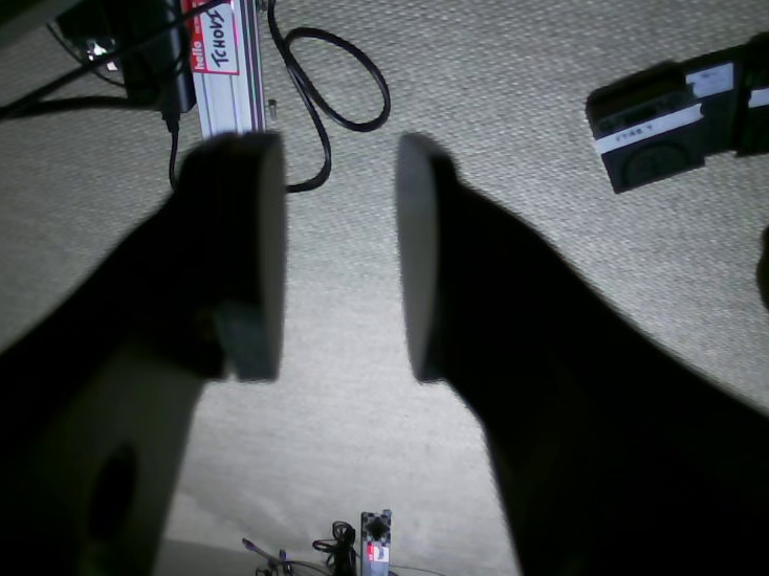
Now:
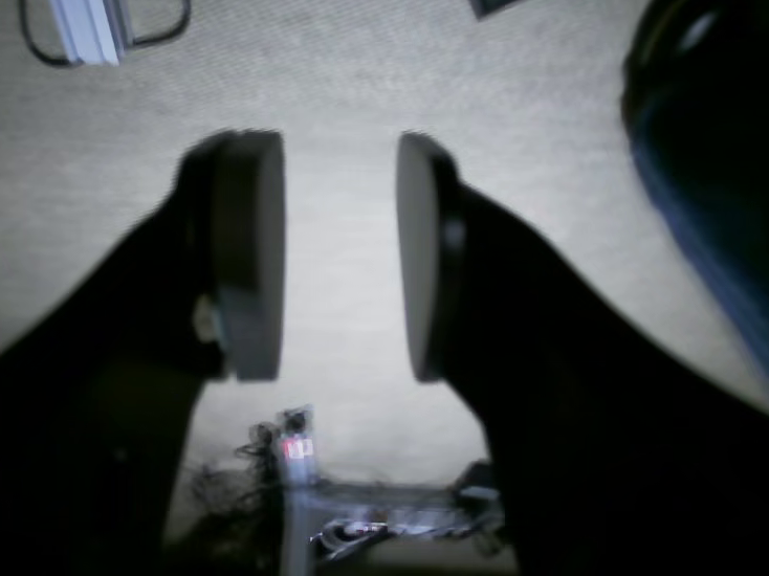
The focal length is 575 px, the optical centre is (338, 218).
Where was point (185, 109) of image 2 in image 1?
[312, 247]
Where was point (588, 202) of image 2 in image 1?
[707, 353]
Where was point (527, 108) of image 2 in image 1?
[654, 267]
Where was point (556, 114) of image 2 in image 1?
[684, 273]
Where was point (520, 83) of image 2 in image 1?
[649, 244]
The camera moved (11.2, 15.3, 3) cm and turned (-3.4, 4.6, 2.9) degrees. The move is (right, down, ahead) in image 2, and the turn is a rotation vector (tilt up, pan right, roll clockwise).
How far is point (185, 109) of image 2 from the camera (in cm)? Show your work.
Same point in image 1: (312, 247)
Lens distortion: small
Without the rotation = (312, 247) rotated by (3.4, -4.6, -2.9) degrees = (266, 215)
Disparity in y = 215 − 109 = 106 px
Pixels from centre = 215 − 218 = -3 px
Depth = (focal length × move down − pixels from centre × move ahead) / disparity = (575 × 15.3 − (-3) × 3) / 106 = (8797.5 − (-9)) / 106 = 8806.5 / 106 = 83.1 cm
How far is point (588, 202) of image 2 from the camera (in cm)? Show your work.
Same point in image 1: (707, 353)
Lens distortion: small
Without the rotation = (707, 353) rotated by (3.4, -4.6, -2.9) degrees = (646, 296)
Disparity in y = 296 − 202 = 94 px
Pixels from centre = 296 − 218 = 78 px
Depth = (focal length × move down − pixels from centre × move ahead) / disparity = (575 × 15.3 − 78 × 3) / 94 = (8797.5 − 234) / 94 = 8563.5 / 94 = 91.1 cm
